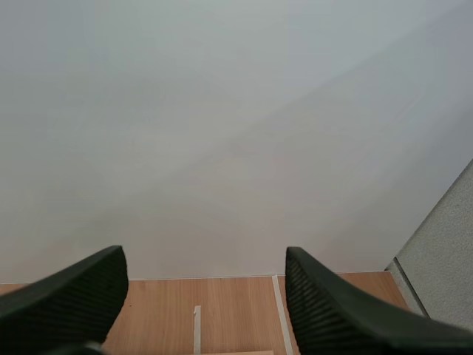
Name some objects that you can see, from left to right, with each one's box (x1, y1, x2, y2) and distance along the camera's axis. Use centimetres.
1. white tape strip: [194, 305, 201, 355], 55.5 cm
2. white tape strip: [272, 275, 293, 355], 58.6 cm

